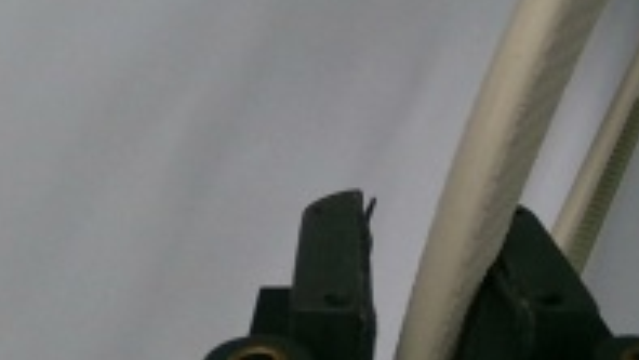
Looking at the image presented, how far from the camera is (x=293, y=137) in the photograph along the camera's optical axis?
25.4 centimetres

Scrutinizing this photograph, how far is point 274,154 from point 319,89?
3.3 centimetres

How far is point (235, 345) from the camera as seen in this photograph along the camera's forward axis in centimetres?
7.8

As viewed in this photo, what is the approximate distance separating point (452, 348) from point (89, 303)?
16.7 cm

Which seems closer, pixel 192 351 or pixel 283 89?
pixel 192 351

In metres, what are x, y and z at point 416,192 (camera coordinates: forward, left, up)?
(0.238, -0.033, -0.004)

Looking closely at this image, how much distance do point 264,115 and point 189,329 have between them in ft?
0.28

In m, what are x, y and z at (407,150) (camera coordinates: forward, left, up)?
(0.248, -0.031, 0.010)

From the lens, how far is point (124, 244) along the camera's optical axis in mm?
234

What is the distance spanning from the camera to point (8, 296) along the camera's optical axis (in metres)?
0.23

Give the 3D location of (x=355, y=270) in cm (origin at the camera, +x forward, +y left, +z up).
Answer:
(8.8, -0.4, -1.1)

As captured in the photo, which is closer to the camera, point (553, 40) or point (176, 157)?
point (553, 40)

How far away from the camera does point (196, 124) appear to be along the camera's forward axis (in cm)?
25.9

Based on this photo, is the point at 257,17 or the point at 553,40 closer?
the point at 553,40

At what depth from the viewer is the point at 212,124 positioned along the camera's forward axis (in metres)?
0.26

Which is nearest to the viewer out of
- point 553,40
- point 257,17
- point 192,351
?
point 553,40

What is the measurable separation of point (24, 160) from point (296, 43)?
0.360 feet

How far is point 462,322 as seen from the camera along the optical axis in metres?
0.08

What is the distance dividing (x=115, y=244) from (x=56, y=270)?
2.0 cm

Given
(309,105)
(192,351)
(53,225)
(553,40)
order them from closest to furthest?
(553,40) < (192,351) < (53,225) < (309,105)

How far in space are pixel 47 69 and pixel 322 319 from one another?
233 mm

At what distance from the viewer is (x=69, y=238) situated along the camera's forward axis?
0.776 feet

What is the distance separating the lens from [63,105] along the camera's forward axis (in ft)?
0.88
